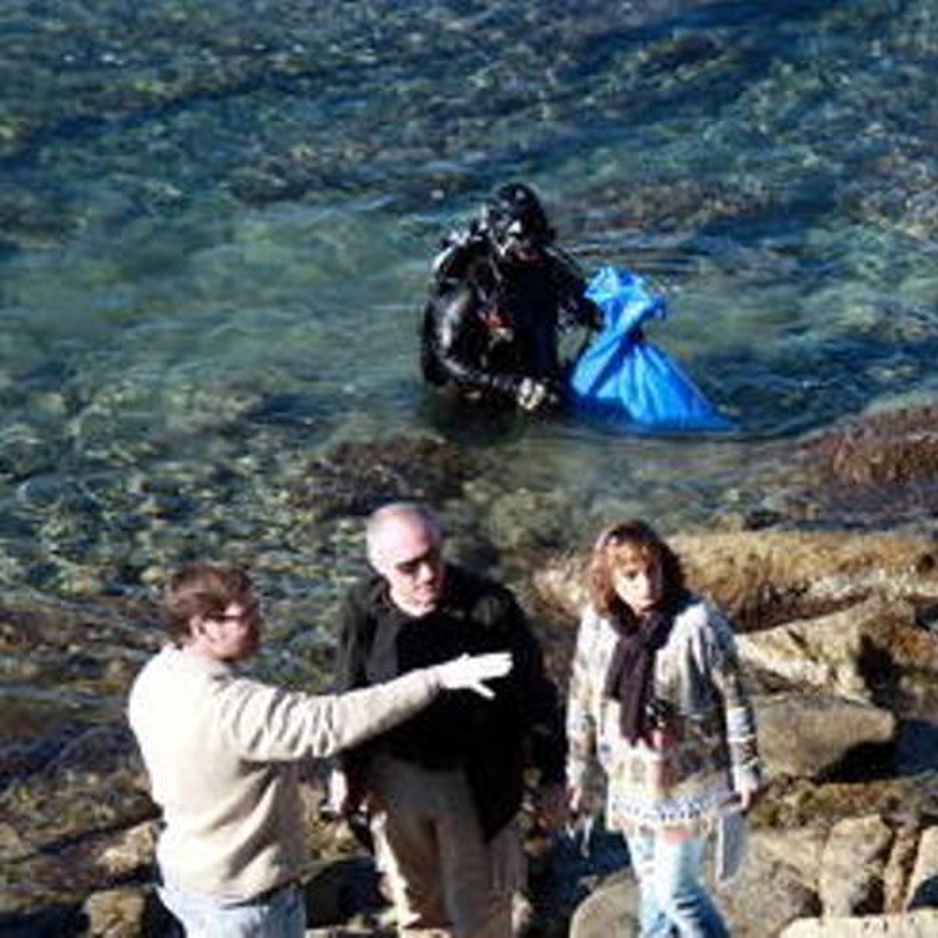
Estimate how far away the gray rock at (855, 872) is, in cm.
1382.0
